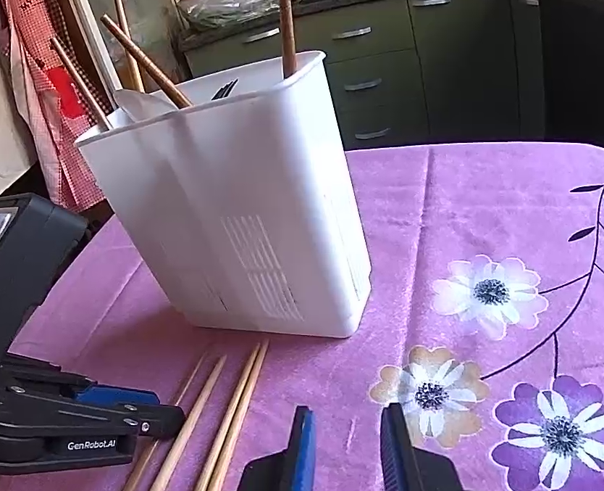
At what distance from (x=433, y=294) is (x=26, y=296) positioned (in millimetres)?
229

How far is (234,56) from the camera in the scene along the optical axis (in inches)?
64.93

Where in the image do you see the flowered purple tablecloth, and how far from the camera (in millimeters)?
(527,286), 256 millimeters

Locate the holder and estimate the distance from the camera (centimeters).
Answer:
(245, 228), 22.9 centimeters

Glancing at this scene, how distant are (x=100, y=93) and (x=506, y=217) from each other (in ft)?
3.965

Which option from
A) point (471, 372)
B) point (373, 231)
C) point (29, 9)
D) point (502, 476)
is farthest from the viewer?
point (29, 9)

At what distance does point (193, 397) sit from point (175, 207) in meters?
0.119

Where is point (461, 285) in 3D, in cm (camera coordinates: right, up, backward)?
(10.3, -2.4, -27.4)

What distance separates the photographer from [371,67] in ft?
5.429

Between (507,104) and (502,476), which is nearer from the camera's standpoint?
(502,476)

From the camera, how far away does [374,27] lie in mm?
1554

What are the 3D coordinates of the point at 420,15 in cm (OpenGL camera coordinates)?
(42.4, 89.7, -150.9)

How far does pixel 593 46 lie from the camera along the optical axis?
0.931m

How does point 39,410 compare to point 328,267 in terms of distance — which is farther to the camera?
point 328,267

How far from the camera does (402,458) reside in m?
0.088

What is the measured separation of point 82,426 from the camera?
148 mm

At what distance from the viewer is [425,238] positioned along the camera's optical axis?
32.3 centimetres

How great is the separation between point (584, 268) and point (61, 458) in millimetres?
311

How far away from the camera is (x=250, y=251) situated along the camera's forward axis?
240 mm
